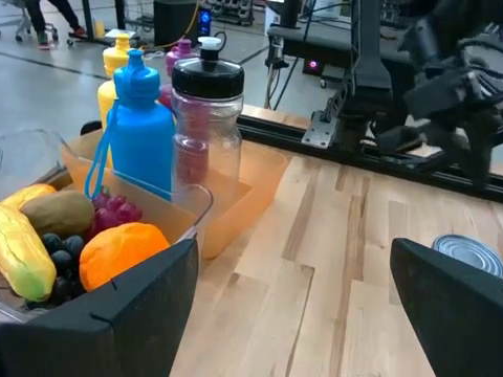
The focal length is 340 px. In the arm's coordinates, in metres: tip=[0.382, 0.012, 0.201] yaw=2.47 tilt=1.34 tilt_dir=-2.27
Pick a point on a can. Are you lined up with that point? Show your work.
Can: pixel (467, 252)
Spot straight below the gripper: below the image
Gap right in the image ≈ 0.259 m
Gap up in the image ≈ 0.220 m
Image right, in the arm's axes = (cos(yaw), sin(yaw)) = (cos(2.47), sin(2.47)) = (-0.783, 0.622)
Image up, in the arm's axes = (-sin(yaw), cos(yaw)) = (-0.622, -0.783)
Move = gap right · image right + gap up · image up = 0.259 · (-0.783, 0.622) + 0.220 · (-0.622, -0.783) = (-0.340, -0.011) m
Goal = tip + move = (0.382, 0.012) + (-0.340, -0.011) = (0.042, 0.001) m
Distance to move = √((-0.340)² + (-0.011)²) = 0.340 m
Lined up (within 0.02 m)? 0.340 ≥ 0.02, so no
